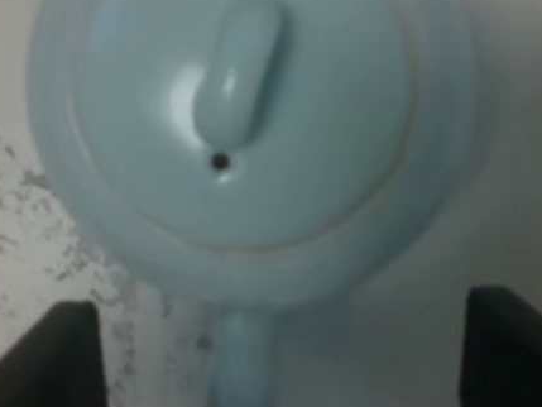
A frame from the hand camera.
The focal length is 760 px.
**How should the jaws travel relative to themselves to get to the teapot at (245, 76)?
(A) left by 0.5 centimeters; down by 4.5 centimeters; back by 0.8 centimeters
(B) left by 0.5 centimeters; up by 4.5 centimeters; back by 0.8 centimeters**
(B)

